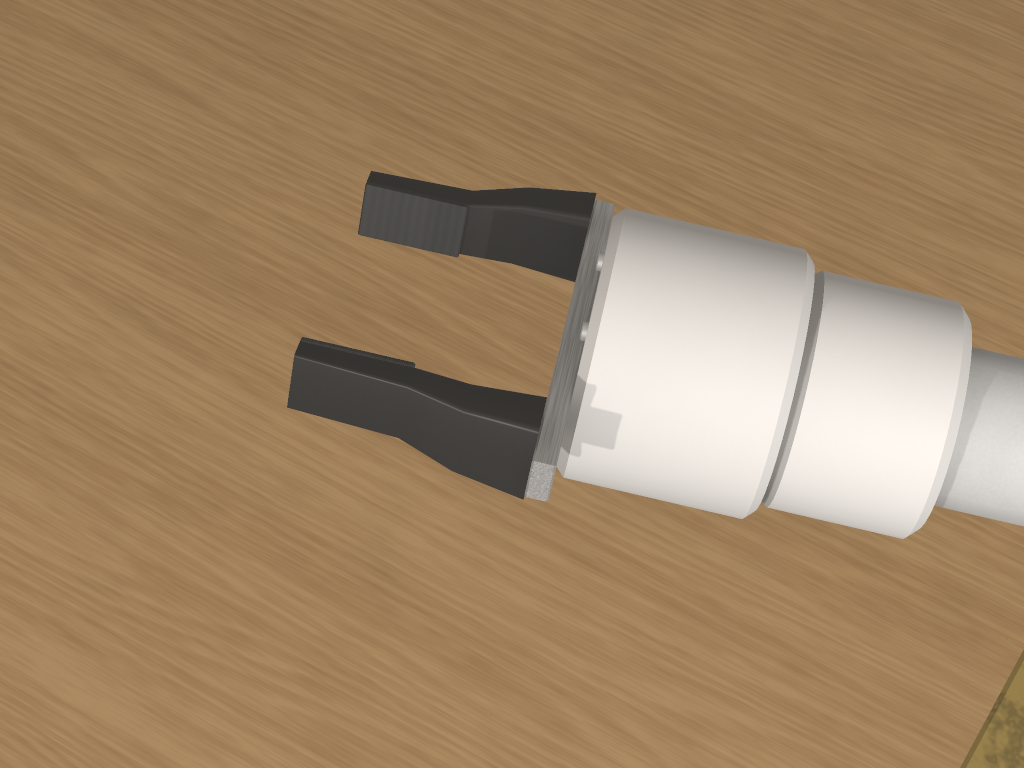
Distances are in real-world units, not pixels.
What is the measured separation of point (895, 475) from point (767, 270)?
2.39 inches

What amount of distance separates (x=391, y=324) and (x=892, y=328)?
1456mm

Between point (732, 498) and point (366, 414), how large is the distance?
0.316ft

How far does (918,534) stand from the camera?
6.151ft

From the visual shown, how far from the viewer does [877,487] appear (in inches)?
21.73

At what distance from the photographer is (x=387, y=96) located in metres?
2.159

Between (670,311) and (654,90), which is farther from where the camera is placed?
(654,90)

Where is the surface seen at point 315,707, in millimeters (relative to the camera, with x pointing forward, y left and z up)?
(1763, 158, -260)

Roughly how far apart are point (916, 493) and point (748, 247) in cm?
7.6

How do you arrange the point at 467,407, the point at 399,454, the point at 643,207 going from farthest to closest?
the point at 643,207, the point at 399,454, the point at 467,407

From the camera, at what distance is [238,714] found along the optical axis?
5.767 feet

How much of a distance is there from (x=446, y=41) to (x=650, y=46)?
20.6 centimetres

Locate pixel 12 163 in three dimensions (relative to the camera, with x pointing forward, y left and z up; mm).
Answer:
(2095, 478, 211)

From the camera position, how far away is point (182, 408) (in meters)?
1.932

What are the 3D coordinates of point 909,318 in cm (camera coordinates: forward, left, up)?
(55.5, -10.1, 1.7)

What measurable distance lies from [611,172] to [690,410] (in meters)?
1.579

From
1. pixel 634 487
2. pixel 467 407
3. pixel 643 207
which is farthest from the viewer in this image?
pixel 643 207

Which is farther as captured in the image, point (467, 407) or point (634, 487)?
point (634, 487)

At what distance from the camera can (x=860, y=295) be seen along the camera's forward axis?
559 millimetres

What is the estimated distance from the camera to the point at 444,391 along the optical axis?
534 millimetres

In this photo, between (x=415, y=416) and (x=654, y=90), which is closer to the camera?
(x=415, y=416)

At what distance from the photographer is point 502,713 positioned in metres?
1.764

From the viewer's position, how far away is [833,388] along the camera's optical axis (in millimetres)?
545
